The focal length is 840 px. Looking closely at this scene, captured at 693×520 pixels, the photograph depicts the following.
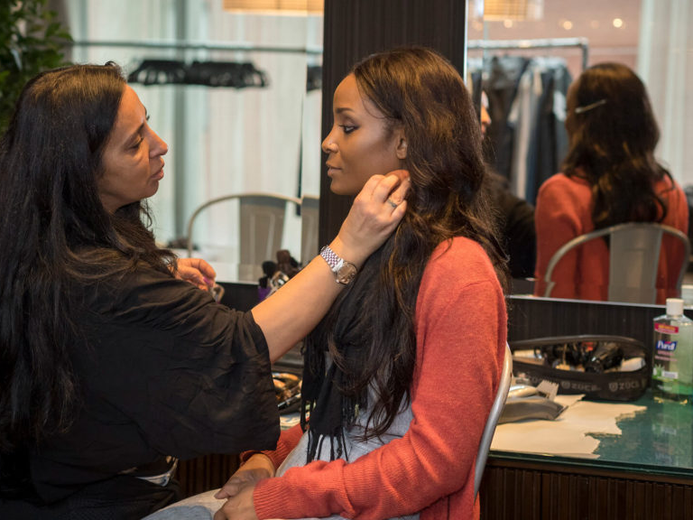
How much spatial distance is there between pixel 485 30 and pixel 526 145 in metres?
0.74

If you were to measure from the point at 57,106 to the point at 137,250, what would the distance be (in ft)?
0.84

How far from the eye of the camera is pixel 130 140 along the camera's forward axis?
139cm

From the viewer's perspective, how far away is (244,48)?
13.3ft

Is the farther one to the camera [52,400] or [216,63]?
[216,63]

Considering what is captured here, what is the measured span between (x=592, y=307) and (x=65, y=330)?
59.3 inches

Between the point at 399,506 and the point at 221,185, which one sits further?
the point at 221,185

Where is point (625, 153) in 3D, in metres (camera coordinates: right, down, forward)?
(0.84, -0.32, 2.51)

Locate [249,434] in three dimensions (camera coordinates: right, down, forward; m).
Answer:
(-0.15, 0.27, 1.29)

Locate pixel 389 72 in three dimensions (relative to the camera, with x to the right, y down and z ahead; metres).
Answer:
(0.07, -0.30, 1.36)

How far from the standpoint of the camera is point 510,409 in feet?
6.23

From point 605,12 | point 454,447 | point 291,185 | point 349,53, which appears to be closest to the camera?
point 454,447

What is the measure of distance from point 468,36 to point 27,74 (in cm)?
163

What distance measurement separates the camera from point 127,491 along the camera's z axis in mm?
1430

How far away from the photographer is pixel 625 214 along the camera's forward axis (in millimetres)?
2434

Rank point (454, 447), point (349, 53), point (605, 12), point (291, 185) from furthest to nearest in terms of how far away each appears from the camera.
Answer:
point (291, 185) → point (605, 12) → point (349, 53) → point (454, 447)

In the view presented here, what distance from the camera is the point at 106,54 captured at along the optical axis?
4034 millimetres

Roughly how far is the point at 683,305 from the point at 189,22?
9.40 feet

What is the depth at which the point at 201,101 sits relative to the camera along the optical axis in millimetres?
4241

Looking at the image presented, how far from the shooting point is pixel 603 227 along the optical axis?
243 centimetres

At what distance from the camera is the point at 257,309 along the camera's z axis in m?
1.37

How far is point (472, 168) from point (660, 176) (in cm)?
136

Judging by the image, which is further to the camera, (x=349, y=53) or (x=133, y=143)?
(x=349, y=53)
